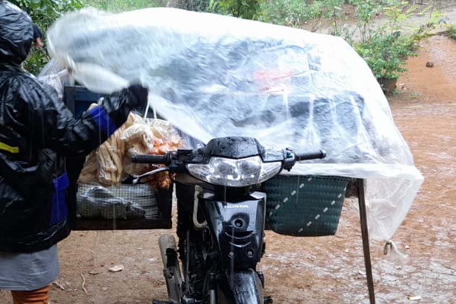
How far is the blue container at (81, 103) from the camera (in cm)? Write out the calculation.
Endpoints: (74, 116), (101, 94)
True span: about 16.8 cm
Apparent span = sqrt((101 - 74)^2 + (116 - 94)^2) = 35 px
Focal length: about 600 px
Distance from the camera = focal length * true span / apparent span = 600 * 16.8 / 35 = 288.0 cm
